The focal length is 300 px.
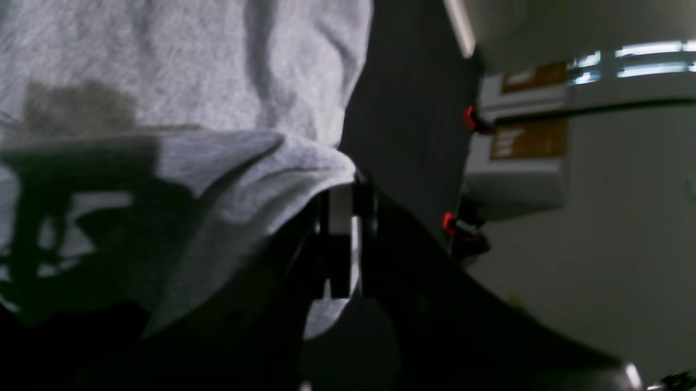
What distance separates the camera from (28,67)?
0.452 feet

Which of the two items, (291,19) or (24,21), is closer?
(24,21)

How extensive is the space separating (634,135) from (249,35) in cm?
202.1

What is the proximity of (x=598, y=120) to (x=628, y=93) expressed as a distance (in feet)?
0.691

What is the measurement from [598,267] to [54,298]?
183.2 centimetres

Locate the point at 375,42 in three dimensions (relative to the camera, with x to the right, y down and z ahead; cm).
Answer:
(3.2, -18.7, 36.0)

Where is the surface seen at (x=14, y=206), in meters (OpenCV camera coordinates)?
(-0.142, 0.005, 0.124)

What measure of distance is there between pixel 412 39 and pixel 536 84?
5.230 feet

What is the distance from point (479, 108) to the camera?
637mm

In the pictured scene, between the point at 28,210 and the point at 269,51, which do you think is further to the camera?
the point at 269,51

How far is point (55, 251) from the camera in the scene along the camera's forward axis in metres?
0.135

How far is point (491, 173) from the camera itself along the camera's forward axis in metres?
1.651

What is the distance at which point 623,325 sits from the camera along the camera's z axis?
4.096 feet

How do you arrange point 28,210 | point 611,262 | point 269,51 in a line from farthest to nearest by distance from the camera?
point 611,262 > point 269,51 > point 28,210

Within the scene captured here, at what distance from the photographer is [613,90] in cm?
164.8

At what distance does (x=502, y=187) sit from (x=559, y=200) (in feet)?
0.940

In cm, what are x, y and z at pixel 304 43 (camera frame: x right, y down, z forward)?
(-4.0, -13.6, 26.5)

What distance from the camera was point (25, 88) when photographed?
13.8 centimetres

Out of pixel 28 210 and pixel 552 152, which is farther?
pixel 552 152

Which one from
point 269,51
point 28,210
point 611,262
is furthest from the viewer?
point 611,262

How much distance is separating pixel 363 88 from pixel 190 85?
8.01 inches

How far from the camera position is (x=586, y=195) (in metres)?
1.536

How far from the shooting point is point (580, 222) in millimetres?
1508
